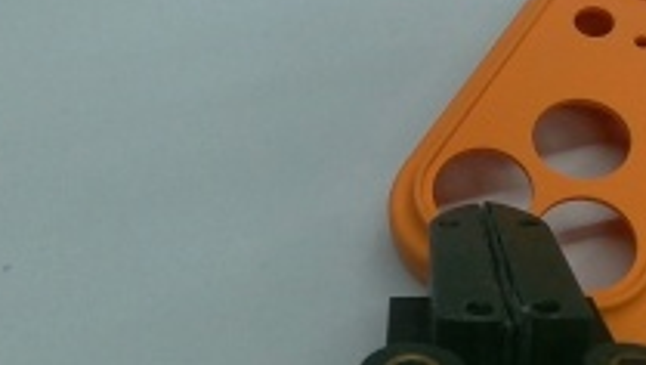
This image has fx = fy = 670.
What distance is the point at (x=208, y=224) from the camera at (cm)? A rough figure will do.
14cm.
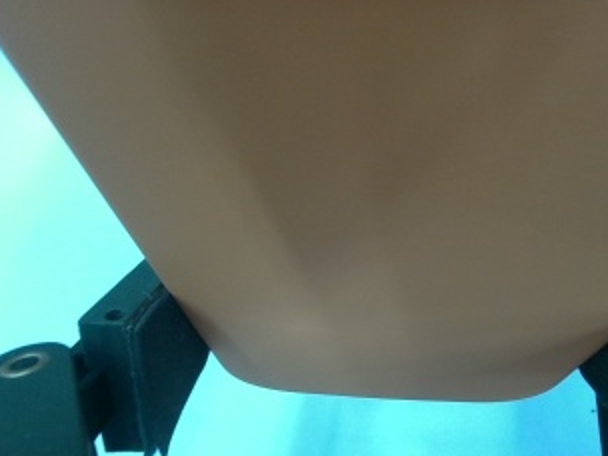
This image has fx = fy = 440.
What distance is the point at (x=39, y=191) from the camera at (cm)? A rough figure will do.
23cm.
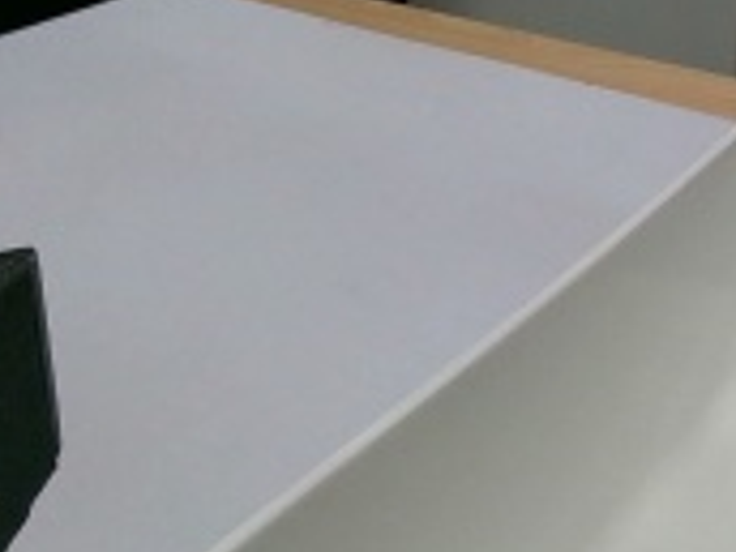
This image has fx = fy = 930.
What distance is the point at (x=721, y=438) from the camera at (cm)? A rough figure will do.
27cm.
